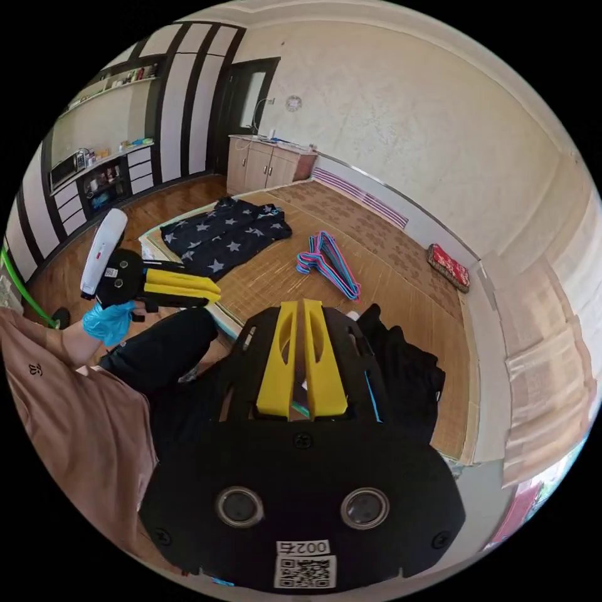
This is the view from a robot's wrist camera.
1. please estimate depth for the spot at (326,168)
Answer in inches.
109.5 inches
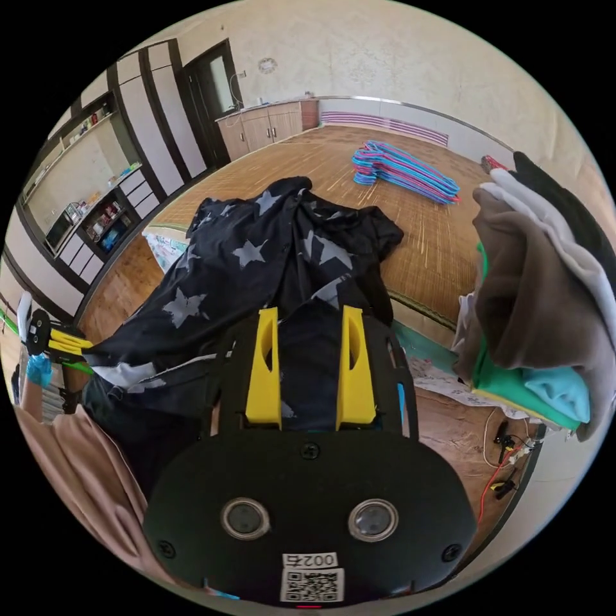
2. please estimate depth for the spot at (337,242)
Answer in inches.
18.6 inches
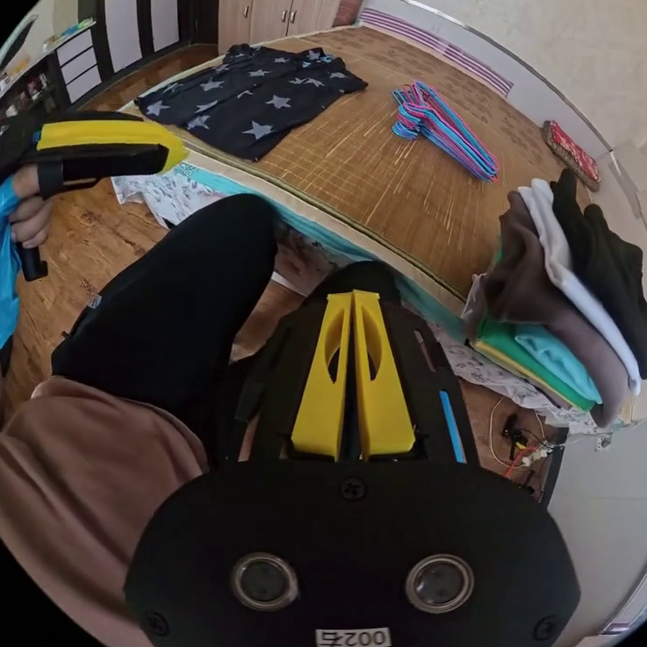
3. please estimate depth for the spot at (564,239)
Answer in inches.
12.4 inches
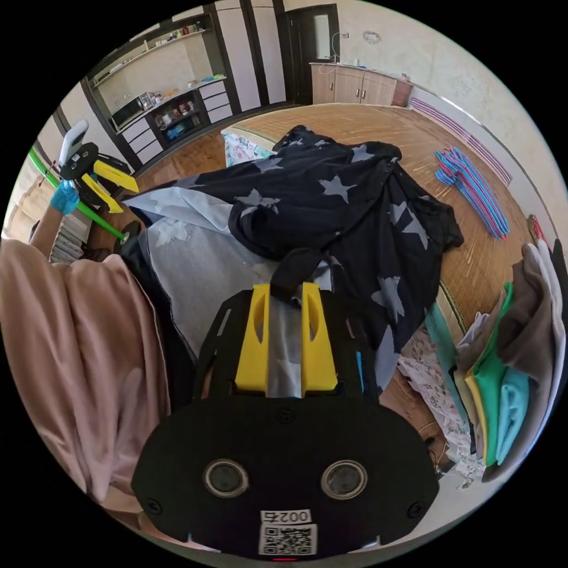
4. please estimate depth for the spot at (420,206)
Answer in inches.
16.1 inches
